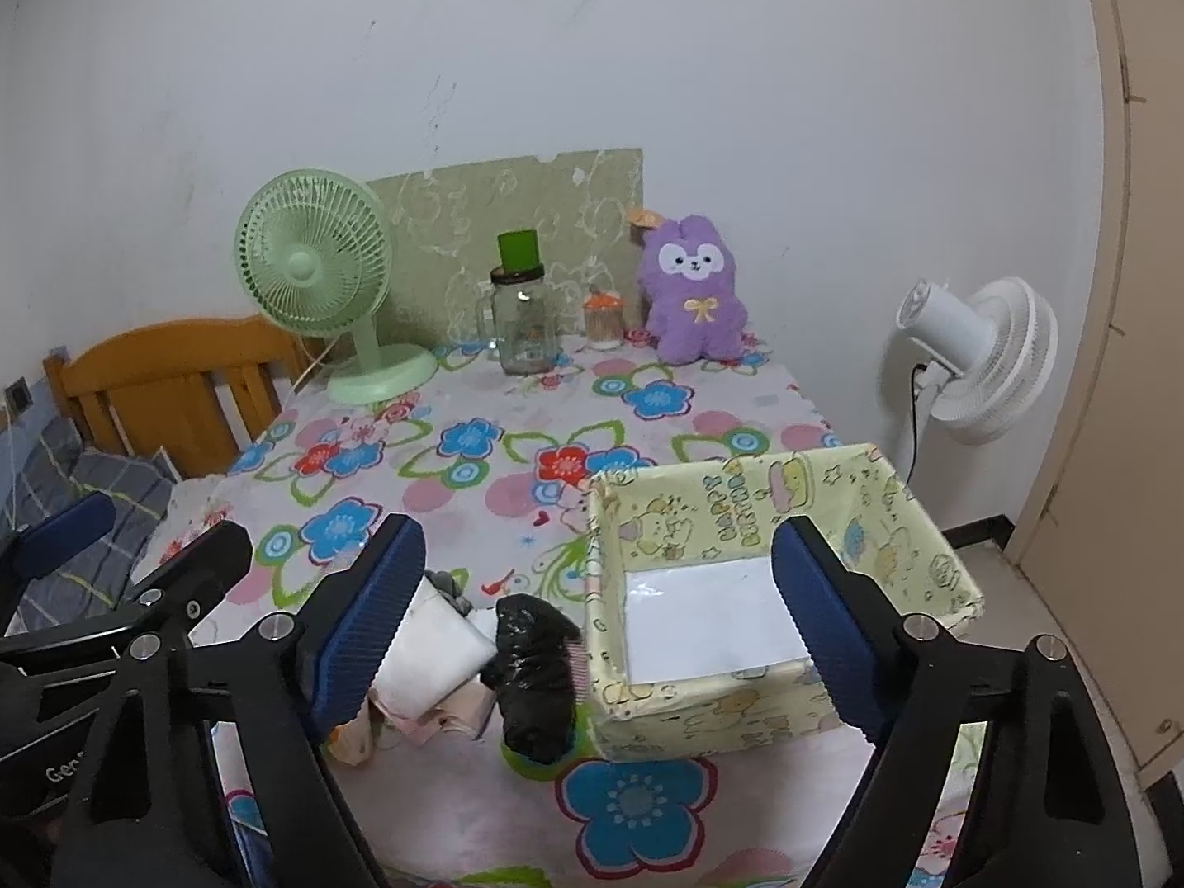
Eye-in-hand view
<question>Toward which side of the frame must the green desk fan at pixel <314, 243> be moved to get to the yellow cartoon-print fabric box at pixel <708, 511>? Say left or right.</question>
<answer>right</answer>
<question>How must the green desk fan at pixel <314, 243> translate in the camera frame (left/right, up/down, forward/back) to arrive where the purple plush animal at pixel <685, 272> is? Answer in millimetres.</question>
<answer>right: 441 millimeters, down: 13 millimeters and forward: 159 millimeters</answer>
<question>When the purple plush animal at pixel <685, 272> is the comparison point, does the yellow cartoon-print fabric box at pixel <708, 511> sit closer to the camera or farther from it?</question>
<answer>closer</answer>
